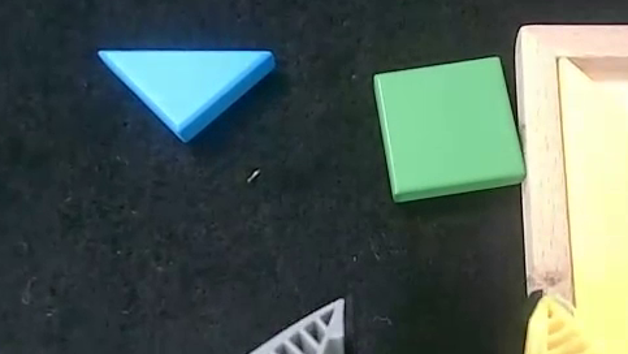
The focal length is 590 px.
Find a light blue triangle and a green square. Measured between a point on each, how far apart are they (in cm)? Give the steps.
Light blue triangle: at (190, 82), depth ≈ 15.9 cm
Green square: at (449, 126), depth ≈ 15.5 cm
Gap in the image plane ≈ 7.0 cm
Depth gap = 15.9 − 15.5 = 0.4 cm
Total distance = √(gap in the image plane² + depth gap²) = √(7.0² + 0.4²) = 7.0 cm
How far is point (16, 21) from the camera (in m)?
0.172
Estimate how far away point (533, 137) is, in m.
0.156
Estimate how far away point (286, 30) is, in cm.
17.2
